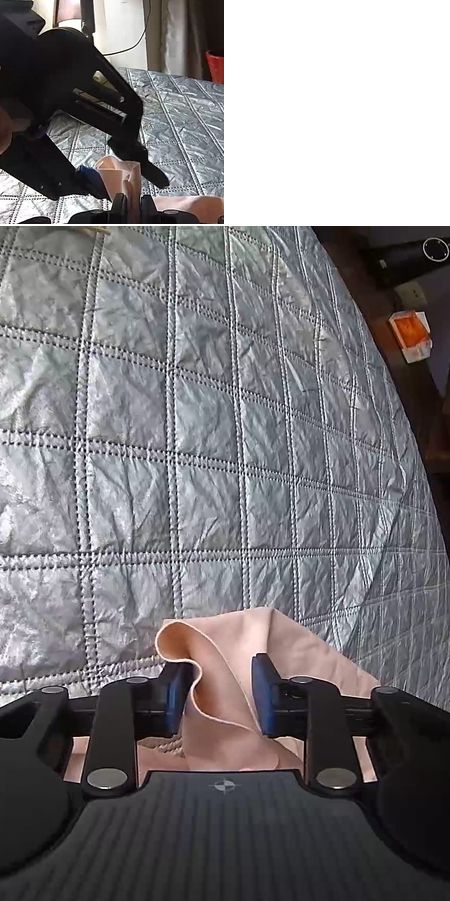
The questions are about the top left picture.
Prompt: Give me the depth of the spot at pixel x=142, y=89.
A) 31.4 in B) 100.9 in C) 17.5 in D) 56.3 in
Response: C) 17.5 in

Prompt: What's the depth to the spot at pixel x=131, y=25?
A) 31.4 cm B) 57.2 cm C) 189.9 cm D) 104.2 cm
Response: D) 104.2 cm

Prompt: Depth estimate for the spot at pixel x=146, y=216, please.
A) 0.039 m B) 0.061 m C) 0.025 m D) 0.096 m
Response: D) 0.096 m

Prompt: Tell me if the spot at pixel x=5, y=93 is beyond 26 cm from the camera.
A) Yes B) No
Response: B) No

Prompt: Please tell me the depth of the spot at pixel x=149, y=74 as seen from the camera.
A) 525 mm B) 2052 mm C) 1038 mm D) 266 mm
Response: A) 525 mm

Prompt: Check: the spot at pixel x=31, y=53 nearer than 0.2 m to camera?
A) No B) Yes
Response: B) Yes

